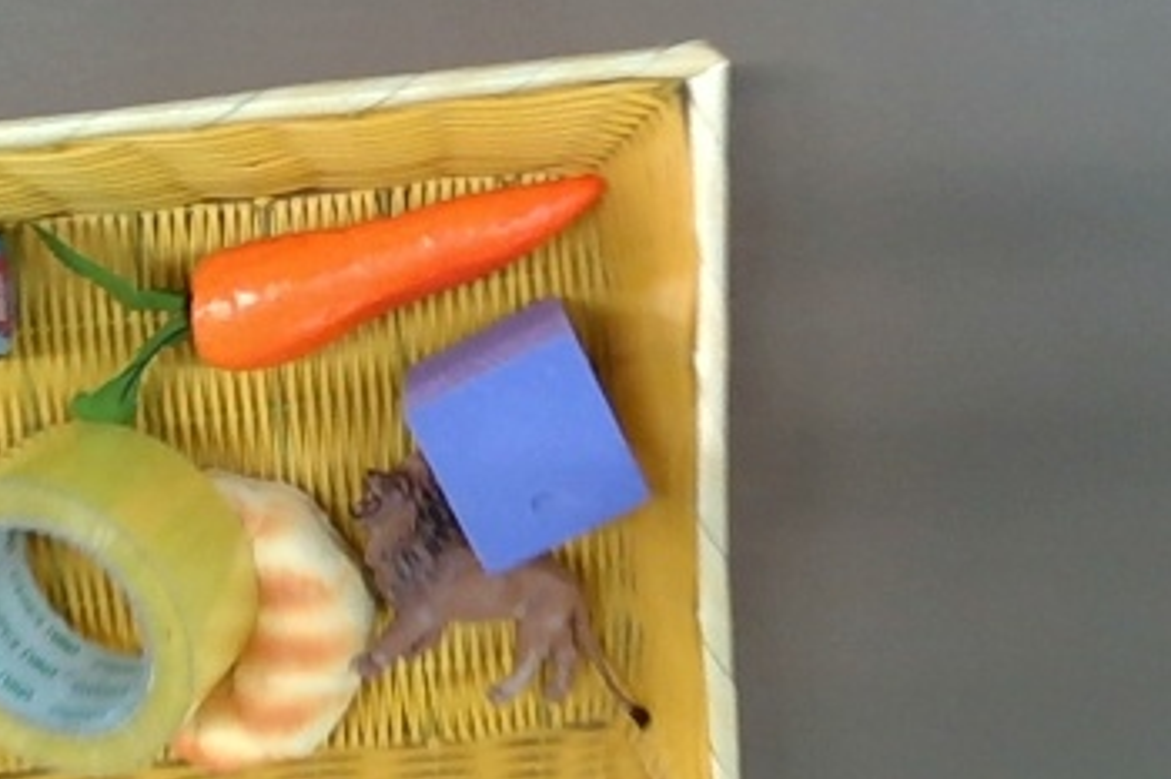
To fit around the purple block, the fingers should spread 5.8 centimeters.
As the crow flies, the tape seen at (65, 703) to the purple block seen at (510, 419) is 19.0 centimeters.
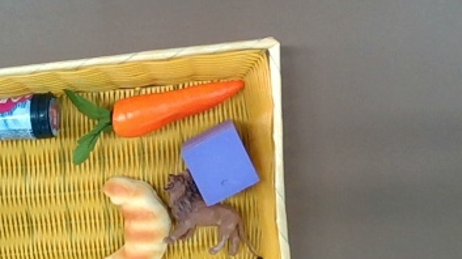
As the crow flies, the yellow basket seen at (4, 207) to the purple block seen at (219, 162) is 26.2 centimeters.
